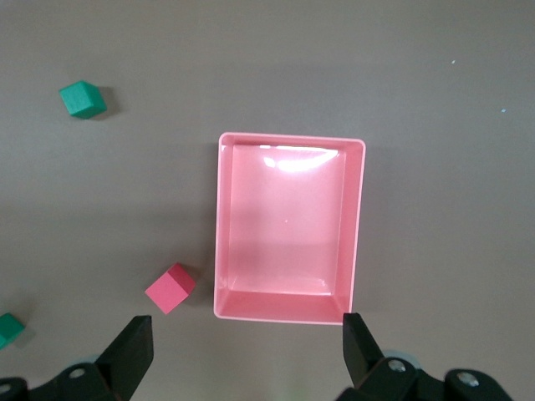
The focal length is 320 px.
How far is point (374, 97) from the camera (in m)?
0.61
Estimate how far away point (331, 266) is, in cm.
64.8
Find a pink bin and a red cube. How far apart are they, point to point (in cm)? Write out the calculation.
Pink bin: pixel (289, 230), depth ≈ 64.1 cm
Red cube: pixel (170, 289), depth ≈ 60.1 cm
Gap across the image ≈ 24.9 cm
Depth gap = 64.1 − 60.1 = 4.0 cm
Total distance = √(gap across the image² + depth gap²) = √(24.9² + 4.0²) = 25.2 cm
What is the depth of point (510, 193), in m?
0.62
